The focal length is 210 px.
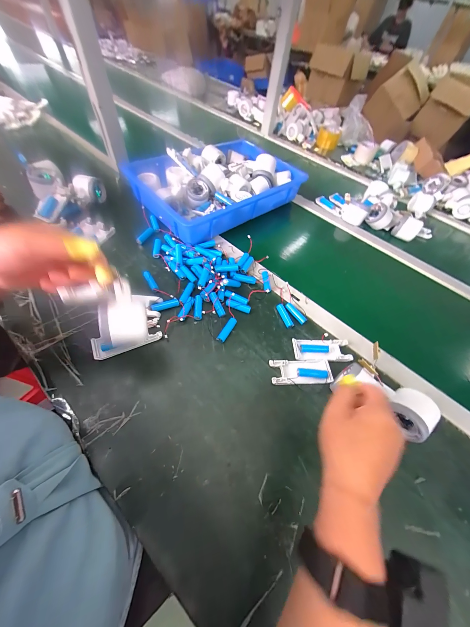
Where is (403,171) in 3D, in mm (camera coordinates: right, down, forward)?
(600, -507, 764)

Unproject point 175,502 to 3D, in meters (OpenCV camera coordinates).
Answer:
(-0.072, 0.231, 0.262)

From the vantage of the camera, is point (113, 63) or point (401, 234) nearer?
point (401, 234)

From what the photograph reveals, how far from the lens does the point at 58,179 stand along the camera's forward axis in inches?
19.63

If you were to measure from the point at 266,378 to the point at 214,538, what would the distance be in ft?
0.659

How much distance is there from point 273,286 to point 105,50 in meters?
1.918

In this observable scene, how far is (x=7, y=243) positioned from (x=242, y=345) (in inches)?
12.64

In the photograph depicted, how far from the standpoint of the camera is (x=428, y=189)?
0.736 metres

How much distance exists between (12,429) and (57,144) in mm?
906

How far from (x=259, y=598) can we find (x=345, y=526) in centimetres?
15.6

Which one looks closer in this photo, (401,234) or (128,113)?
(401,234)

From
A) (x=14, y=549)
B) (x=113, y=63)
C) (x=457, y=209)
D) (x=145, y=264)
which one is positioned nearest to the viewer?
(x=14, y=549)

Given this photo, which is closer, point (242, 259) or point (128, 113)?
point (242, 259)

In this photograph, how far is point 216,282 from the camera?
1.386 ft

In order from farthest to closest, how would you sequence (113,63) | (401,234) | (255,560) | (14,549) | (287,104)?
(113,63) > (287,104) > (401,234) > (255,560) > (14,549)

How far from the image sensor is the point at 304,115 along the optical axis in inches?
36.00

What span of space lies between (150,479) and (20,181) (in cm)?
108.8

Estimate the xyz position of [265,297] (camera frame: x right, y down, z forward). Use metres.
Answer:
(0.065, -0.035, 0.450)

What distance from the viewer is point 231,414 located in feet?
1.055

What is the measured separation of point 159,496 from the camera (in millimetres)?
263

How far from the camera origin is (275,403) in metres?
0.334

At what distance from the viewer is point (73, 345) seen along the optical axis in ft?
1.154

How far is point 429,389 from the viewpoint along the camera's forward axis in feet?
1.248
